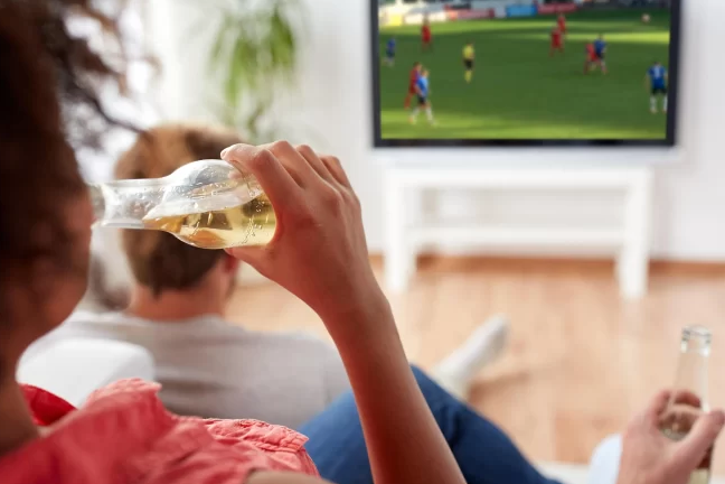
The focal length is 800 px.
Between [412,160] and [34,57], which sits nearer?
[34,57]

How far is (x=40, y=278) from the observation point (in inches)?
13.7

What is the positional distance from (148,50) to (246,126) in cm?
286

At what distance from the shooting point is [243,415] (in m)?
1.13

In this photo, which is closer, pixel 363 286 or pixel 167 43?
pixel 363 286

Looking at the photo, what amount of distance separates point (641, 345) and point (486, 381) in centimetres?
60

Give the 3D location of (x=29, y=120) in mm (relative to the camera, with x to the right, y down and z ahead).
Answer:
(-134, -49, 327)

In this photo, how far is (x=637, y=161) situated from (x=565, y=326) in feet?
2.72

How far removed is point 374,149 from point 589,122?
0.90 meters

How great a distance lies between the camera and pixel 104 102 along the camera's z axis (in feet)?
1.31

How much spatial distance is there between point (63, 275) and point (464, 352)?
2.08 metres

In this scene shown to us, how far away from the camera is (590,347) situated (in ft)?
8.57

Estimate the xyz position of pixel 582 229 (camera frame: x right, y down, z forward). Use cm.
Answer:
(92, -5, 334)

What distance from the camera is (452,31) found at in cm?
327

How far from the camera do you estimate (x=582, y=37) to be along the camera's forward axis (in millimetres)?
3244

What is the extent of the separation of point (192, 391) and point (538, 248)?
2.72m

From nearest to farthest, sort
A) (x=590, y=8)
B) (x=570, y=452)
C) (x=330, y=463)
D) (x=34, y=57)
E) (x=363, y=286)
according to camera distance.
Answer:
1. (x=34, y=57)
2. (x=363, y=286)
3. (x=330, y=463)
4. (x=570, y=452)
5. (x=590, y=8)

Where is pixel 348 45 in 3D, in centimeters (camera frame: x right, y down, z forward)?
(-6, -87, 356)

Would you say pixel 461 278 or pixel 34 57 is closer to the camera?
pixel 34 57

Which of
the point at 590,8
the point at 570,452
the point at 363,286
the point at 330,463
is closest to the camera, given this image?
the point at 363,286

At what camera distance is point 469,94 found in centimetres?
329

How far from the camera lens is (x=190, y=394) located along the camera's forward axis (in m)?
1.14

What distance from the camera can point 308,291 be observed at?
55 cm
